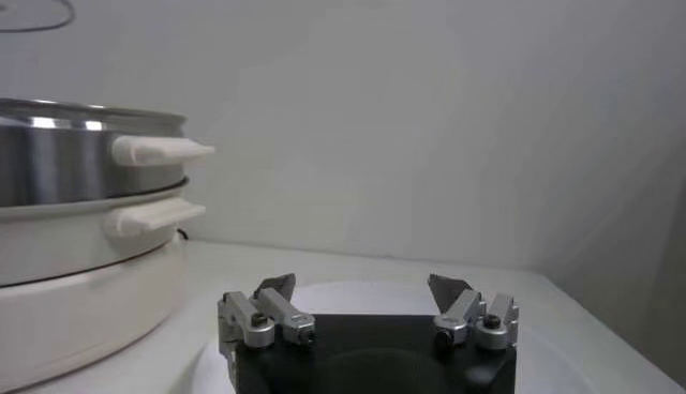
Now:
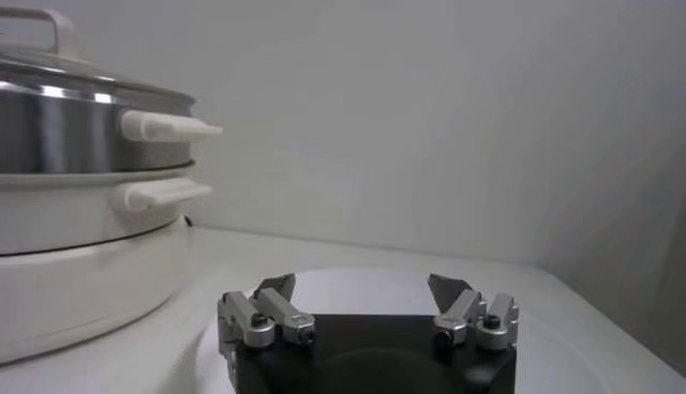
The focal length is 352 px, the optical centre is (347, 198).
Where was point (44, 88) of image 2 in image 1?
[34, 119]
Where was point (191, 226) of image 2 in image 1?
[187, 240]
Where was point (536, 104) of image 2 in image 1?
[528, 110]
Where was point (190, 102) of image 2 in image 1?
[181, 121]
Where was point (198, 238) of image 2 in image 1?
[195, 252]
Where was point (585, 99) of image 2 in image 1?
[577, 103]
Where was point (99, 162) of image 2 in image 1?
[91, 189]
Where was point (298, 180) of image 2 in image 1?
[294, 191]
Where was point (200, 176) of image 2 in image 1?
[196, 192]
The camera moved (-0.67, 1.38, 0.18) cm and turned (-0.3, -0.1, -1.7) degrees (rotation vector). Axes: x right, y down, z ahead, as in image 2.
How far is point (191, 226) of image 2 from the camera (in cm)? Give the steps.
Same point in image 1: (187, 240)
Lens distortion: small
With the camera's turn undone = (187, 240) rotated by (0.3, 0.1, 1.7) degrees = (187, 233)
Disparity in y = 233 − 226 = 7 px, too small to triangulate
Depth ≈ 65.8 cm
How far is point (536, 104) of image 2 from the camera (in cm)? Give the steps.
Same point in image 1: (528, 110)
Lens distortion: small
With the camera's turn undone = (528, 110) rotated by (0.3, 0.1, 1.7) degrees = (532, 113)
Disparity in y = 113 − 104 = 9 px, too small to triangulate
Depth ≈ 54.9 cm
